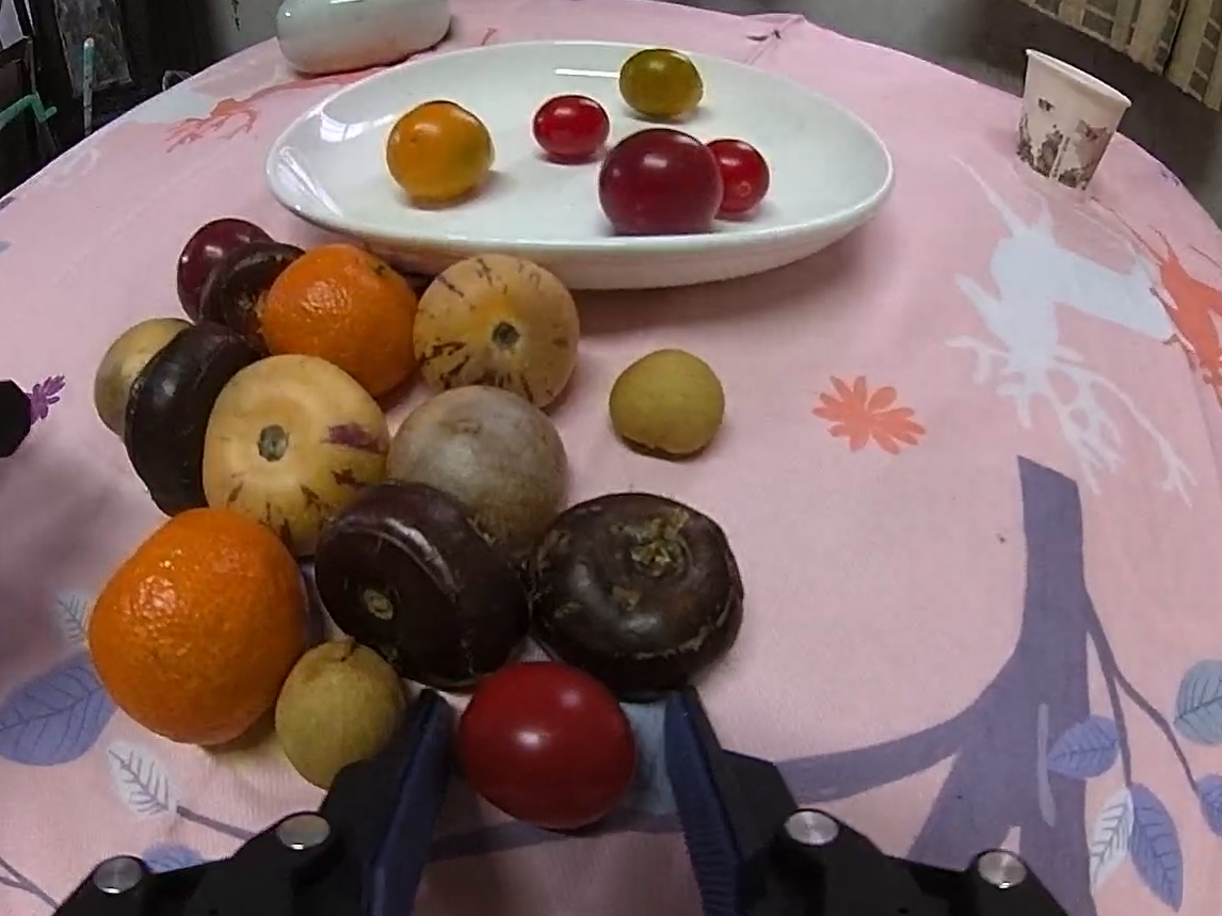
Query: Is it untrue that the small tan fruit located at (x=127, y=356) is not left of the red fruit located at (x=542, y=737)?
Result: Yes
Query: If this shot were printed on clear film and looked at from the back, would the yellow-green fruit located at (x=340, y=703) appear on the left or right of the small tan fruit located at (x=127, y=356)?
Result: Left
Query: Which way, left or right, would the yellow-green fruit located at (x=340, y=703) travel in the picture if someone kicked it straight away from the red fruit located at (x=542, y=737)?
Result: Left
